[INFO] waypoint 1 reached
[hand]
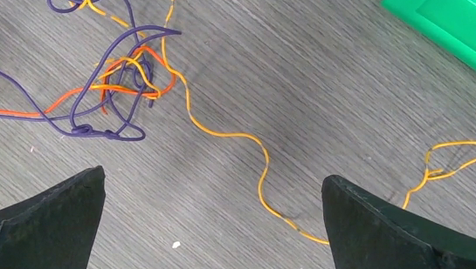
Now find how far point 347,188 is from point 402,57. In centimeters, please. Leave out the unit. 13.2
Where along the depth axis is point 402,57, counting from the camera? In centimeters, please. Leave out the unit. 22.3
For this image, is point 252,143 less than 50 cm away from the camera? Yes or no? yes
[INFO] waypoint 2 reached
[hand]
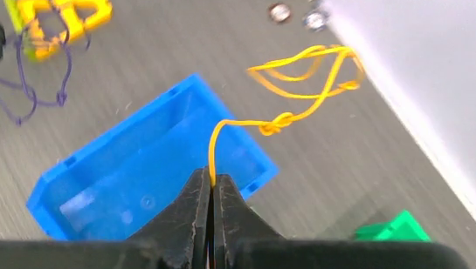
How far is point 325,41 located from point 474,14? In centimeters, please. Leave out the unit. 22.0
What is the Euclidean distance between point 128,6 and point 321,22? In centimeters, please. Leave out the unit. 32.1
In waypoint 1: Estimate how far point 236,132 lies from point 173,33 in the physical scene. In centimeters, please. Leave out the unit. 7.0
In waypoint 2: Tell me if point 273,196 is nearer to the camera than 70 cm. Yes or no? yes
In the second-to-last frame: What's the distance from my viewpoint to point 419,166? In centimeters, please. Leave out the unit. 23.0
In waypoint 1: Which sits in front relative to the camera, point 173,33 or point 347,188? point 347,188
